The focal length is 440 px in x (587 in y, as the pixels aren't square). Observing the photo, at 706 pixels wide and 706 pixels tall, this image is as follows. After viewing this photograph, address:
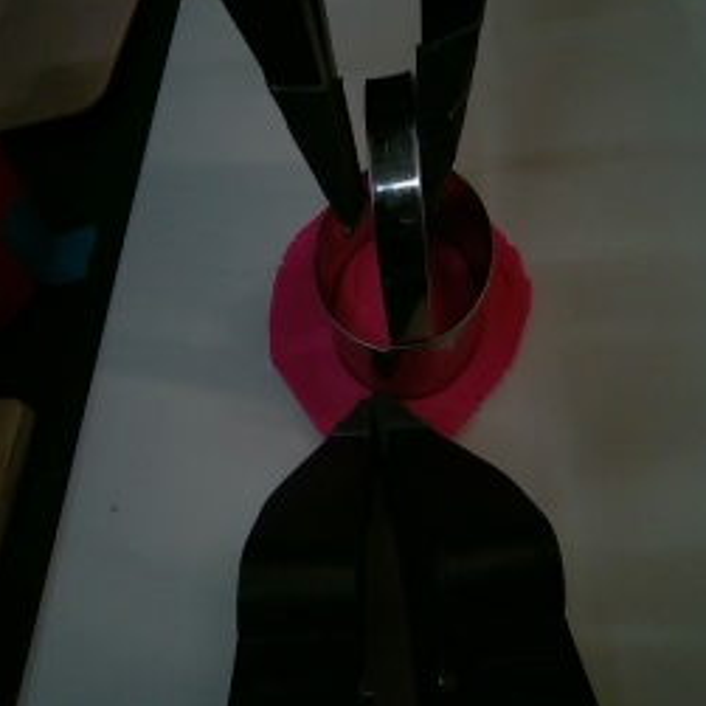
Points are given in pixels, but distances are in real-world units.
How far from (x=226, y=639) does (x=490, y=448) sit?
0.095m

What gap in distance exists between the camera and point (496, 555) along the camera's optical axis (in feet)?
0.233

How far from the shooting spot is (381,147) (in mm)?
105

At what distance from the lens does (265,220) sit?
184 mm

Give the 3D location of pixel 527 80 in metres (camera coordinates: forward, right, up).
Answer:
(0.189, 0.075, 0.088)

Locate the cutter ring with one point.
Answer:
[417, 277]

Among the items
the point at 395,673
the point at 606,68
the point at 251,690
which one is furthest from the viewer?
the point at 606,68

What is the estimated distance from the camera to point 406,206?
0.346ft

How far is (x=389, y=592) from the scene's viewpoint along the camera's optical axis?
126 mm

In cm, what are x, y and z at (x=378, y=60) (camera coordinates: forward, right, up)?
(20.8, 1.2, 10.4)

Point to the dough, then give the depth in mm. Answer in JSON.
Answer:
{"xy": [319, 347], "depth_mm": 150}

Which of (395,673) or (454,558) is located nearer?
(454,558)

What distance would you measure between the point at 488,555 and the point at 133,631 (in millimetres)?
123

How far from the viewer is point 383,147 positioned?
105 millimetres

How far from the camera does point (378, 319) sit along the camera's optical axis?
142mm

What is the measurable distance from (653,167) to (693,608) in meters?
0.118

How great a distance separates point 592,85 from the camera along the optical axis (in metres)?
0.183

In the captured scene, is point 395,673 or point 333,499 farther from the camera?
point 395,673

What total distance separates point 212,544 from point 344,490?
76mm
